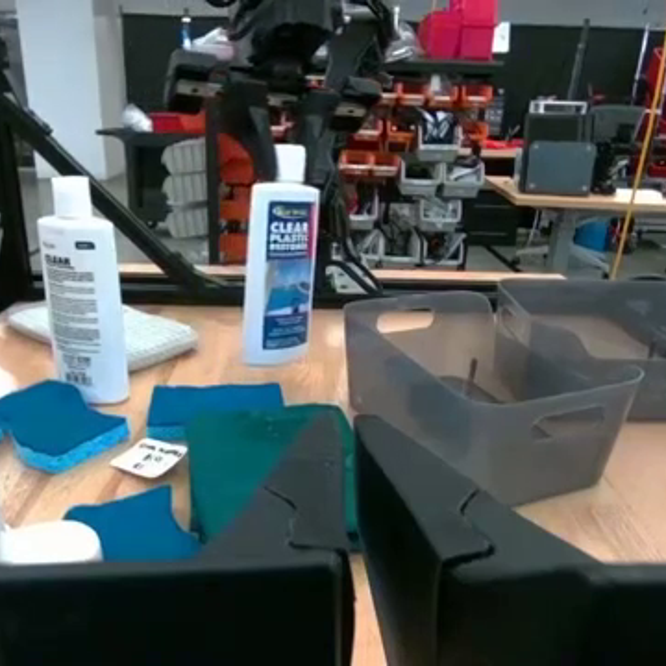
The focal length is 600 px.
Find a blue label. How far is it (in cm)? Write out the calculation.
Position in the image: (280, 269)
Opposite edges: (286, 349), (292, 201)
Apparent size = √((292 - 286)² + (349 - 201)²) = 148 px
Actual size ≈ 12.6 cm
Depth = focal length · actual size / apparent size = 600 · 12.6 / 148 = 51.1 cm
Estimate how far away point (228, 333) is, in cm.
64.0
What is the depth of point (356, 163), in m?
2.181
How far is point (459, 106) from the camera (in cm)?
205.9
